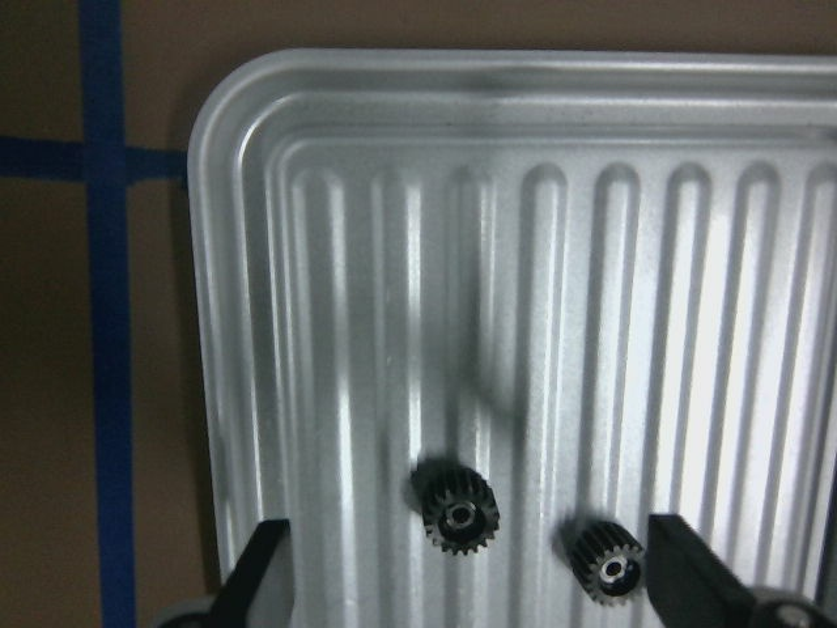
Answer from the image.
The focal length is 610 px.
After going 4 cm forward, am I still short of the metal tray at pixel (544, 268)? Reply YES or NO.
NO.

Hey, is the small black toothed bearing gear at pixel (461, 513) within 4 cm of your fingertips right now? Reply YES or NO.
YES.

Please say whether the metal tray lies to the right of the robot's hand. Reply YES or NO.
YES.

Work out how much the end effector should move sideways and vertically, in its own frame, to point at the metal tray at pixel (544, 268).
2.3 cm to the right, 6.9 cm up.

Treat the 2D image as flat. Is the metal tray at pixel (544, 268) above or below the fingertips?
Above.

